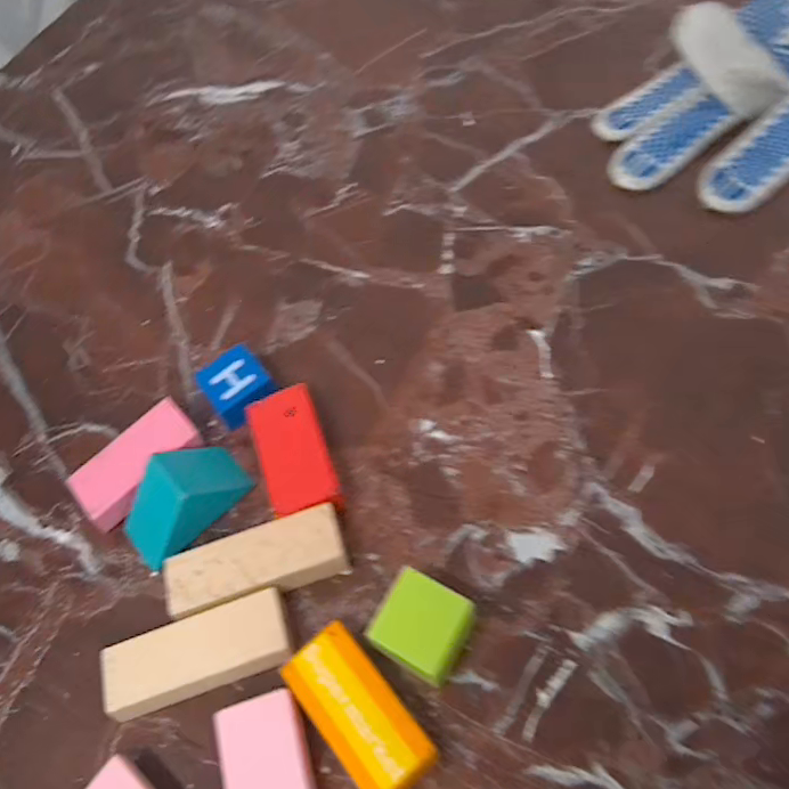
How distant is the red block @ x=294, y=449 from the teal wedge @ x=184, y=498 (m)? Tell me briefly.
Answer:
Just about 0.05 meters.
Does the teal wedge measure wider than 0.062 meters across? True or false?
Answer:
false
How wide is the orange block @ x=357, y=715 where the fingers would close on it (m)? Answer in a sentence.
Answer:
I'd estimate 0.03 meters.
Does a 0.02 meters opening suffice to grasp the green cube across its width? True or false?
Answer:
false
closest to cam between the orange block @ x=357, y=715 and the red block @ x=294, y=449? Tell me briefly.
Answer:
Going with the orange block.
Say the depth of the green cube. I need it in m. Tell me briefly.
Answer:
0.29 meters from the camera.
